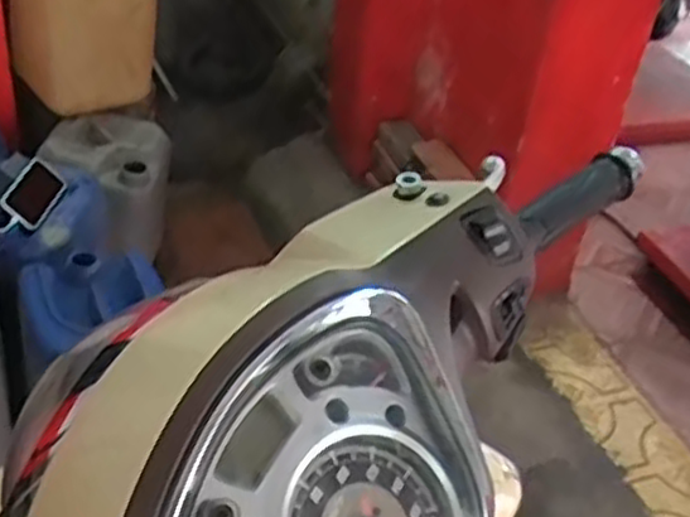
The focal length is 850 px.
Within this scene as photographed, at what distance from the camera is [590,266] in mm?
2391

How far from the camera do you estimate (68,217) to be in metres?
1.690

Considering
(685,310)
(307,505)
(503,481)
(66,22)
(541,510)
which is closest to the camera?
(307,505)

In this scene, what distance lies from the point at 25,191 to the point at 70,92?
436 mm

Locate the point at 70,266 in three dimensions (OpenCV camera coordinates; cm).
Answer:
(-51.2, 1.5, 158.9)

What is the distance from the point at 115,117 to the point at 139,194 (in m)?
0.245

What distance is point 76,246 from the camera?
1649 millimetres

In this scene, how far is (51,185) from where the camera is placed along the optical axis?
5.712 feet

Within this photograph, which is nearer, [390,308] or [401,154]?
[390,308]

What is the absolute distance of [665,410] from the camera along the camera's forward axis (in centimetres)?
190.1

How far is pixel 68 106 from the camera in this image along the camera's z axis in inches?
80.76

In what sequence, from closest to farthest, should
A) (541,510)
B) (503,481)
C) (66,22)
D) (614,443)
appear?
1. (503,481)
2. (541,510)
3. (614,443)
4. (66,22)

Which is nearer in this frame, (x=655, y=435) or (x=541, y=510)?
(x=541, y=510)

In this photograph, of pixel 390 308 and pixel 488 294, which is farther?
pixel 488 294

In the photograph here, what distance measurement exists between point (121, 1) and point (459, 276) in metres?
1.723

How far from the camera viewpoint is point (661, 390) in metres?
1.951

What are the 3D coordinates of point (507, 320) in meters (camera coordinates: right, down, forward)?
(0.095, 0.036, 0.497)

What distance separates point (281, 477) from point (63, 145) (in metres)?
1.644

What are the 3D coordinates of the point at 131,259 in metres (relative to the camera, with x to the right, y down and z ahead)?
(-0.395, 0.001, 1.583)

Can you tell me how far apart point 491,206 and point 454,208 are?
2.5 centimetres

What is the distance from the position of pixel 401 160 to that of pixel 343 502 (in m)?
1.945

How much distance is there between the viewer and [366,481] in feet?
1.369

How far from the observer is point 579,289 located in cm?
236.3
